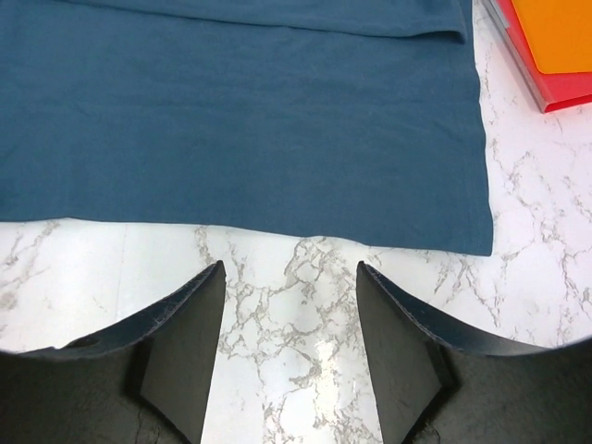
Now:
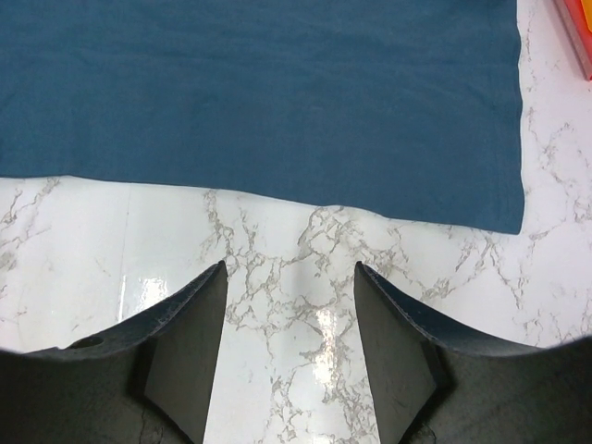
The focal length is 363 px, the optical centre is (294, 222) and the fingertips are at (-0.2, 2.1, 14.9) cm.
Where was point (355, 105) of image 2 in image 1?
[333, 143]
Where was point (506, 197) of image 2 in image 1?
[477, 221]
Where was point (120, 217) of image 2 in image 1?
[116, 255]
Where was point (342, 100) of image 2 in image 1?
[321, 139]
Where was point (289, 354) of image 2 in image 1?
[279, 381]
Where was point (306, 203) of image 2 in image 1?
[291, 235]
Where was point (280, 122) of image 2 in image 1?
[265, 161]
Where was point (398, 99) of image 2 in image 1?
[372, 136]
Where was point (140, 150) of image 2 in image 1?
[134, 191]
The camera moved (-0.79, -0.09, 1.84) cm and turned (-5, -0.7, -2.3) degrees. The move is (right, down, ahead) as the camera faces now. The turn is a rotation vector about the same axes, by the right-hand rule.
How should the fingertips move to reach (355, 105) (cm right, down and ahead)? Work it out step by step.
Match in image 1: (333, 143)
Lens distortion: small
With the camera's turn undone = (333, 143) rotated by (5, 0.7, 2.3) degrees = (342, 111)
Shift in x = 342 − 355 = -13 px
Pixels from centre = 342 − 294 = 48 px
Depth = (focal length × move right − pixels from centre × move ahead) / shift = (363 × (-0.79) − 48 × 1.84) / (-13) = (-286.77 − 88.32) / (-13) = -375.09 / (-13) = 28.9 cm
Right of the camera = (x − centre x) × depth / focal length = (355 − 294) × 28.9 / 363 = 4.9 cm
Down from the camera = (y − centre y) × depth / focal length = (105 − 222) × 28.9 / 363 = -9.3 cm
From the fingertips = (right, down, depth) − fingertips = (4.9, -9.3, 28.9) − (-0.2, 2.1, 14.9) = (5.1, -11.4, 14.0) cm
Between the fingers? no
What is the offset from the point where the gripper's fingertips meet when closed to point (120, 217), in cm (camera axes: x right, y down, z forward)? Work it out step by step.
Match in image 1: (116, 255)
Lens distortion: small
With the camera's turn undone = (116, 255) rotated by (5, 0.7, 2.3) degrees = (121, 216)
Shift in x = 121 − 120 = 1 px, too small to triangulate
Depth by eye ≈ 26.0 cm
Right of the camera = (x − centre x) × depth / focal length = (120 − 294) × 26.0 / 363 = -12.5 cm
Down from the camera = (y − centre y) × depth / focal length = (217 − 222) × 26.0 / 363 = -0.4 cm
From the fingertips = (right, down, depth) − fingertips = (-12.5, -0.4, 26.0) − (-0.2, 2.1, 14.9) = (-12.3, -2.5, 11.1) cm
Between the fingers? no
